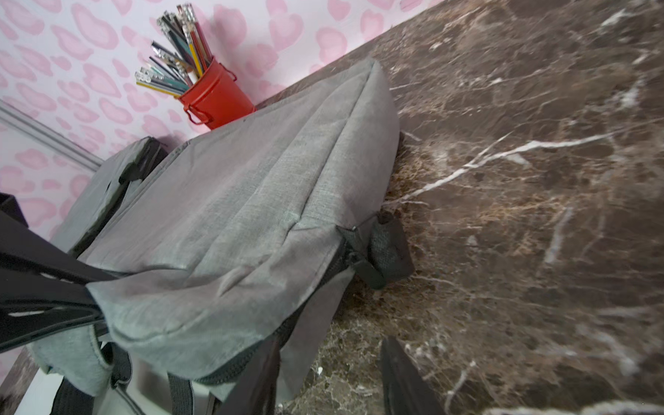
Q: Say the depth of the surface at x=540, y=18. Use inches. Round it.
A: 11in
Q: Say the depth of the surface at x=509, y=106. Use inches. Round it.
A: 9in
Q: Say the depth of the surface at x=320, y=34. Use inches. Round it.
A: 18in
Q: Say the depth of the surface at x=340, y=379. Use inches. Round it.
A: 8in
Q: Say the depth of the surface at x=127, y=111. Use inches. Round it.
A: 24in
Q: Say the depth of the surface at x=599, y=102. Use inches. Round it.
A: 8in
